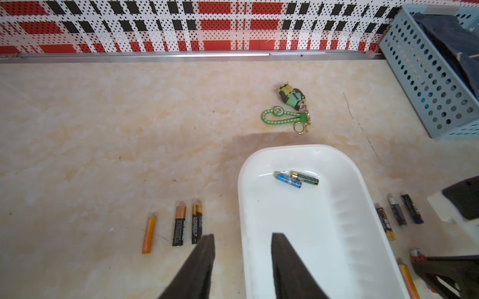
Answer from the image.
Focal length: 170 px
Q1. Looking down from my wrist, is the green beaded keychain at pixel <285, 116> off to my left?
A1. Nope

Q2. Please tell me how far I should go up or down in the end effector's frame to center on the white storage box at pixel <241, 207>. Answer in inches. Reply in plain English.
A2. Move 2.7 inches down.

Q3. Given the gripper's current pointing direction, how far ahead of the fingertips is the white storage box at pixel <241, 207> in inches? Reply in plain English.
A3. 3.7 inches from the fingertips.

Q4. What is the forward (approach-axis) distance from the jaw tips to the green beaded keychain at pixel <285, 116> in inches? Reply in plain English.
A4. About 10.4 inches.

